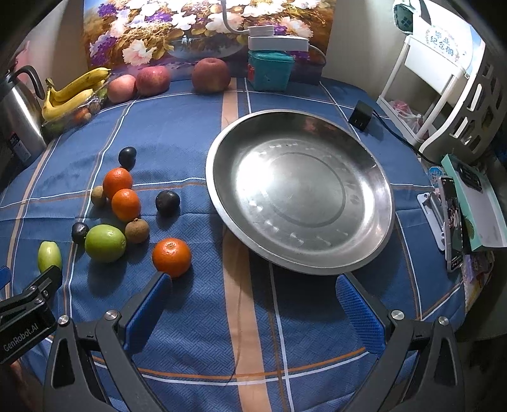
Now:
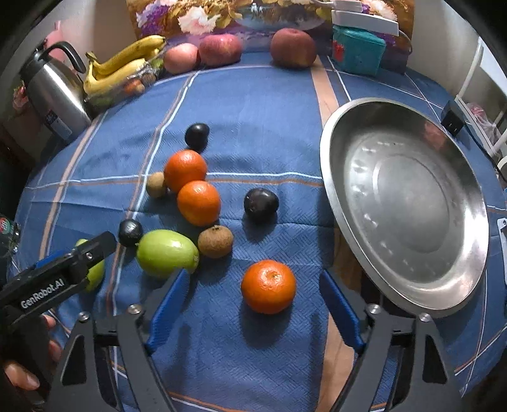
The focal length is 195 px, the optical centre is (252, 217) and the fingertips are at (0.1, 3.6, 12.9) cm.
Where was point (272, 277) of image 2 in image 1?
[170, 247]
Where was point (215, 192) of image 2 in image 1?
[135, 195]
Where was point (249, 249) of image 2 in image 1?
[161, 235]
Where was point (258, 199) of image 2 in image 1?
[163, 197]
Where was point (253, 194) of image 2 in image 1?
[161, 195]
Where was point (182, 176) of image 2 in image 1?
[115, 186]
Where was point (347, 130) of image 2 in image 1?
[237, 140]
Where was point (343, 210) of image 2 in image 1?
[223, 201]
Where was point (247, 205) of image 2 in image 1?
[156, 203]
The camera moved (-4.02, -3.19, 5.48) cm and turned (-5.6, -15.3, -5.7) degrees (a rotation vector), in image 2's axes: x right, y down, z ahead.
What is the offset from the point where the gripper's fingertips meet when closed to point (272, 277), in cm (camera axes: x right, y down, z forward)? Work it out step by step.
In image 1: (170, 247)
Lens distortion: small
With the camera's turn undone = (170, 247) rotated by (5.6, 15.3, 5.7) degrees = (225, 221)
Disparity in y = 221 - 277 = -56 px
Pixels from centre = 221 - 217 = 4 px
Depth = (focal length * move down - pixels from centre * move ahead) / disparity = (195 * (-3.19) - 4 * 5.48) / (-56) = (-622.05 - 21.92) / (-56) = -643.97 / (-56) = 11.5 cm
Right of the camera ~ 1.2 cm
Down from the camera ~ 3.7 cm
From the fingertips = (right, down, depth) - fingertips = (1.2, 3.7, 11.5) - (0.1, 3.6, 12.9) = (1.1, 0.1, -1.4) cm
Between the fingers? yes
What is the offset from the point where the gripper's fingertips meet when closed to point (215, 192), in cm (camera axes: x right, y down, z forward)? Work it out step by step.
In image 1: (135, 195)
Lens distortion: too large to triangulate
Depth ~ 14.1 cm
Right of the camera ~ -2.8 cm
Down from the camera ~ -1.9 cm
From the fingertips = (right, down, depth) - fingertips = (-2.8, -1.9, 14.1) - (0.1, 3.6, 12.9) = (-2.9, -5.5, 1.2) cm
Between the fingers? no
